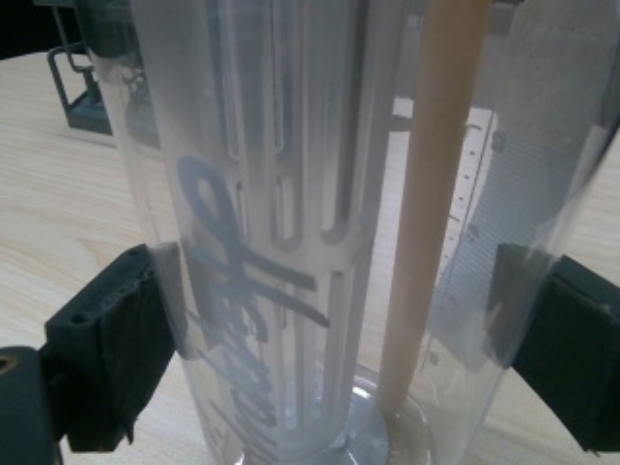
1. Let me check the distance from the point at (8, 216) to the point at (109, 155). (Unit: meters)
approximately 0.087 meters
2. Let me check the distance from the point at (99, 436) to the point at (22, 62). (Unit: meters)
approximately 0.644 meters
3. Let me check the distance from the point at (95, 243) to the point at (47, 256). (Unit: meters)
approximately 0.024 meters
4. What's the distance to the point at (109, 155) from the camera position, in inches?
approximately 12.3 inches
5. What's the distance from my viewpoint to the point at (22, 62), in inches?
approximately 21.4 inches
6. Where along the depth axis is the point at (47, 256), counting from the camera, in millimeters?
approximately 216 millimeters
